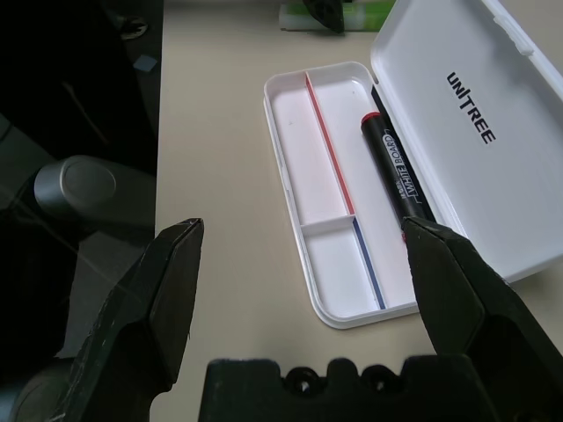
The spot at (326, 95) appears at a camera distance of 27.9 cm.
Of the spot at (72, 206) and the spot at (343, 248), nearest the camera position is the spot at (343, 248).
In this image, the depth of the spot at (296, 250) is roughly 22.3 cm.
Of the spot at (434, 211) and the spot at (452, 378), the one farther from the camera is the spot at (434, 211).
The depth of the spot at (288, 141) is 25.9 cm.
